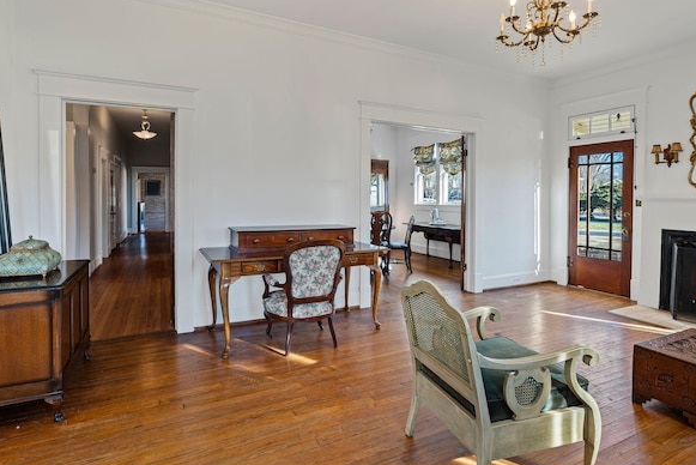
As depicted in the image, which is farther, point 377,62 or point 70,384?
point 377,62

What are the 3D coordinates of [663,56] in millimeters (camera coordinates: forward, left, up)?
(4922, -3789, 2110)

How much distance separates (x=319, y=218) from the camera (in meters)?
4.67

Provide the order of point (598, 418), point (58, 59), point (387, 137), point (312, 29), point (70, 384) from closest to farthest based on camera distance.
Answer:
point (598, 418), point (70, 384), point (58, 59), point (312, 29), point (387, 137)

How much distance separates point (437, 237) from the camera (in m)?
8.34

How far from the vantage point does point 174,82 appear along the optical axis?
3941 millimetres

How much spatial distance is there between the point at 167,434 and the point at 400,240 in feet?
28.0

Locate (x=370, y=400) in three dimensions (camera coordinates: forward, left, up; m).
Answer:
(2.67, -0.15, -1.07)

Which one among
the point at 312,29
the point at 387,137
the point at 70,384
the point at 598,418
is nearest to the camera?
the point at 598,418

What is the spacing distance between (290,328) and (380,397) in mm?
1090

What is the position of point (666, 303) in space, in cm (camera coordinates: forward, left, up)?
(476, -371, -83)

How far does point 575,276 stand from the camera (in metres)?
6.08

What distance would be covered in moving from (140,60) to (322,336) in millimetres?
2989

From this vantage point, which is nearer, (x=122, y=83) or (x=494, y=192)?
(x=122, y=83)

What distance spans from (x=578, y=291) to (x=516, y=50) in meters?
3.34

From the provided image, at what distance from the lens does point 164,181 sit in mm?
16214

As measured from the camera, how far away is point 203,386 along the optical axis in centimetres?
290

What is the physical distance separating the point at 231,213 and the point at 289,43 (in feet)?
6.17

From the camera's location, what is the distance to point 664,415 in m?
2.46

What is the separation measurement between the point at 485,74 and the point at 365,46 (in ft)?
6.24

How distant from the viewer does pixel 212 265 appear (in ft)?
12.9

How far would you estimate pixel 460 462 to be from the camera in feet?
6.67

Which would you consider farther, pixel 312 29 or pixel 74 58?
pixel 312 29
